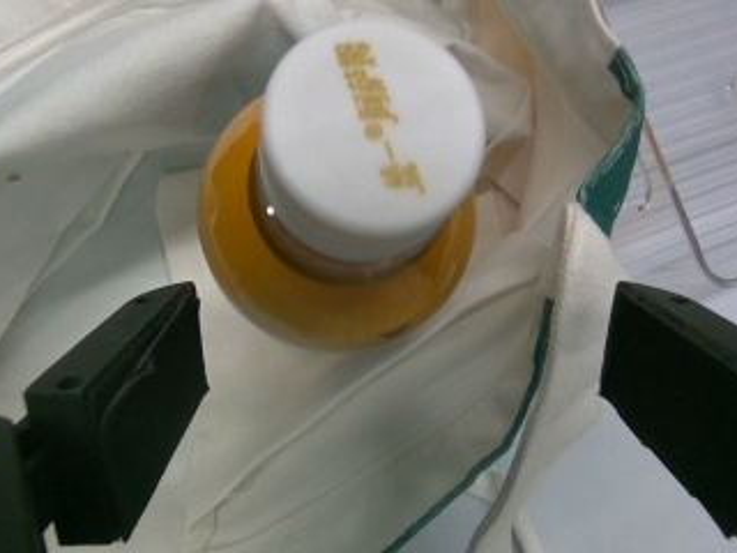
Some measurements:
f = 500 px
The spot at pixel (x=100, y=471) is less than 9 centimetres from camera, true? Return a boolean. true
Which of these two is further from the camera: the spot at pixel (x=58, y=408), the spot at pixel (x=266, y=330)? the spot at pixel (x=266, y=330)
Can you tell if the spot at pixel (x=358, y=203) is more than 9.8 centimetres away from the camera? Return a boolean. false
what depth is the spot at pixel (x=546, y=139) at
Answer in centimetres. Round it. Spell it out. nineteen centimetres
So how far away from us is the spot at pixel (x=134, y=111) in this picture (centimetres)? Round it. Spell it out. thirteen centimetres
